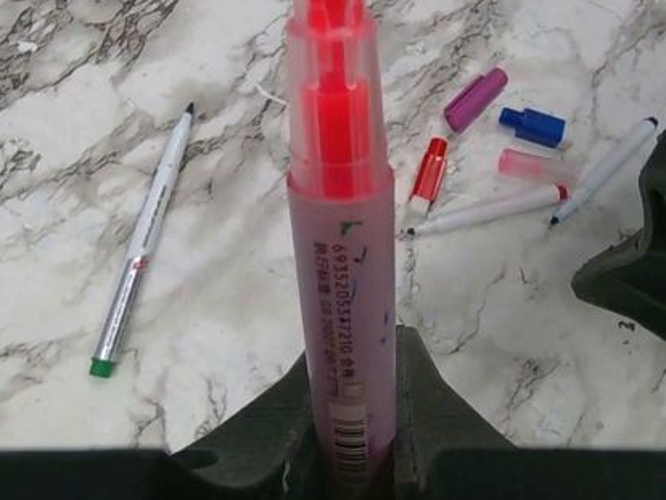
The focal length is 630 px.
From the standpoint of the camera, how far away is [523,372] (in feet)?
0.989

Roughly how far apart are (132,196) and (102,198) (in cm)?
1.4

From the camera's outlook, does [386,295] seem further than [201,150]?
No

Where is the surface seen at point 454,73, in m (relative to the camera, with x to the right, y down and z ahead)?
(0.065, -0.095, 0.334)

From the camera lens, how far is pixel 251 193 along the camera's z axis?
31.4 cm

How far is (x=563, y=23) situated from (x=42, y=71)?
0.900 ft

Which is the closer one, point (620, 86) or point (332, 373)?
point (332, 373)

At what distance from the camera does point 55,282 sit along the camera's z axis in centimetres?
29.9

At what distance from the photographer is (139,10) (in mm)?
331

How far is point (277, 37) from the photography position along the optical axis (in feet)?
1.091

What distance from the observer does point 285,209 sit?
313 mm

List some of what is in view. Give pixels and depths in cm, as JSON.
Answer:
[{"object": "pink pen", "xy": [338, 188], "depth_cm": 6.1}]

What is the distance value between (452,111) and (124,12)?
0.568 ft

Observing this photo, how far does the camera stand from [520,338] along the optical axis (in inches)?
12.01

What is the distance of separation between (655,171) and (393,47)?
0.201 m

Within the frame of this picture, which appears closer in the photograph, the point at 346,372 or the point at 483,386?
the point at 346,372

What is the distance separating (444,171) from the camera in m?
0.317

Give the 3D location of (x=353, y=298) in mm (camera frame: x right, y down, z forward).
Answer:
(2, 5, 68)
